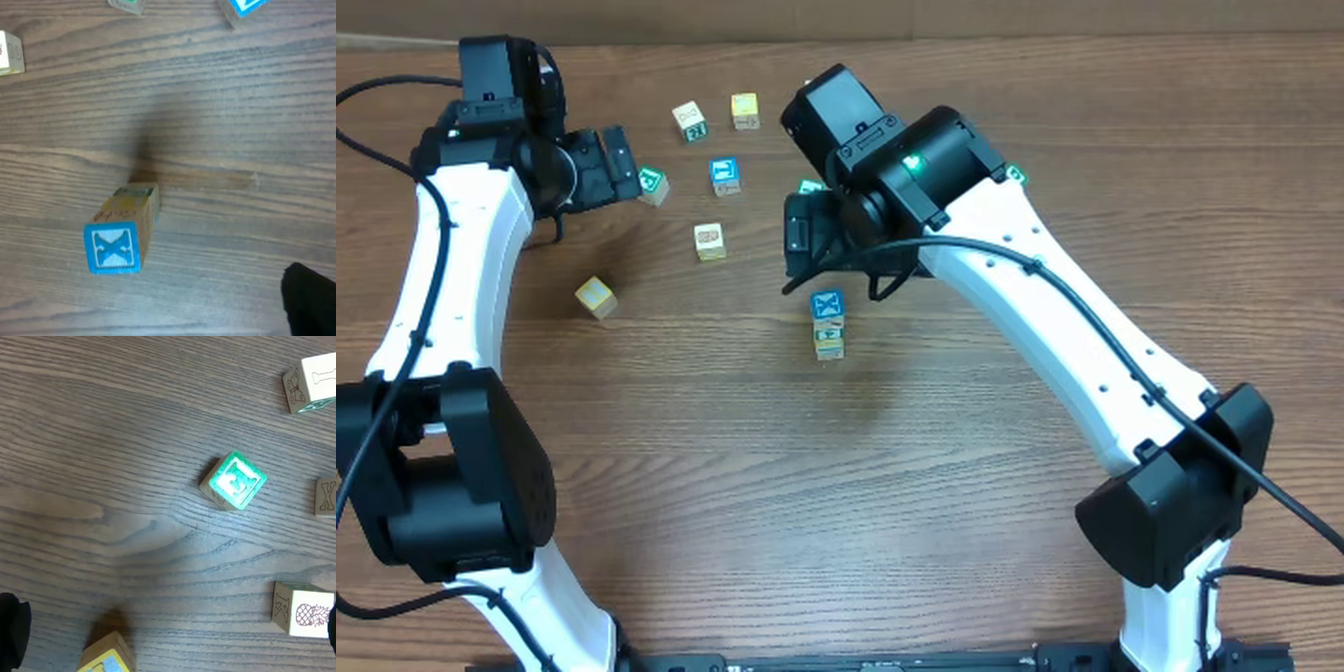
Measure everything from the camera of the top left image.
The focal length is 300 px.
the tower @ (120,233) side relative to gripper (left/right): left
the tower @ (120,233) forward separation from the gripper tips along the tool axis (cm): 6
